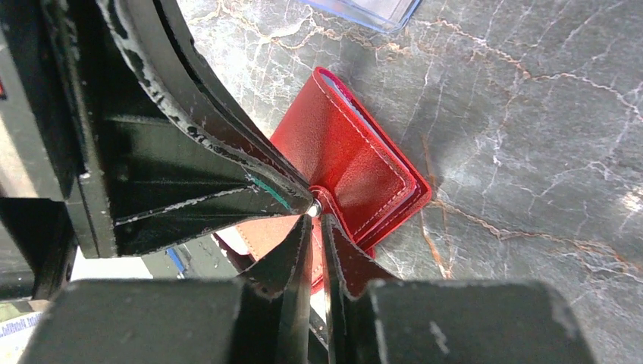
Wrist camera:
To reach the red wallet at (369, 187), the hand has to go right.
